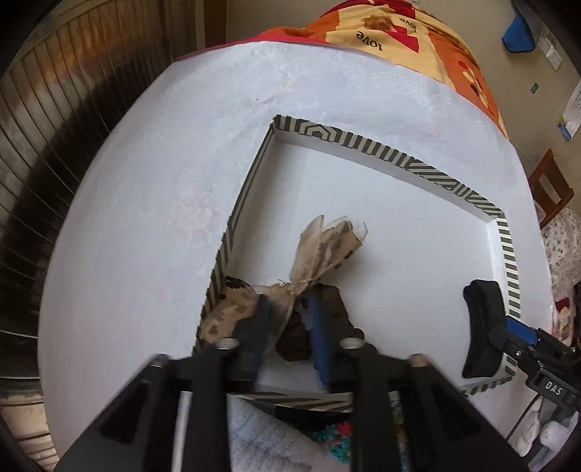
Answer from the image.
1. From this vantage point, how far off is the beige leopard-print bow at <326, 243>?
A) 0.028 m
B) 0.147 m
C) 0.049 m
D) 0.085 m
B
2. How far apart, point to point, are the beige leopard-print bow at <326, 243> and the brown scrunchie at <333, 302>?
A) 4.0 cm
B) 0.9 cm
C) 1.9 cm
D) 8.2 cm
A
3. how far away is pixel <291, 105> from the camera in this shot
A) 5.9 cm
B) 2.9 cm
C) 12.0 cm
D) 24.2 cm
D
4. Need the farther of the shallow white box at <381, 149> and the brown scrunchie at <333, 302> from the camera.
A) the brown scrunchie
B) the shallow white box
B
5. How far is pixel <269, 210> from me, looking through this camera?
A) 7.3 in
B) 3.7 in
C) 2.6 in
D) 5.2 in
A
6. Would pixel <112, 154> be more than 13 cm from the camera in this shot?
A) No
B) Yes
B
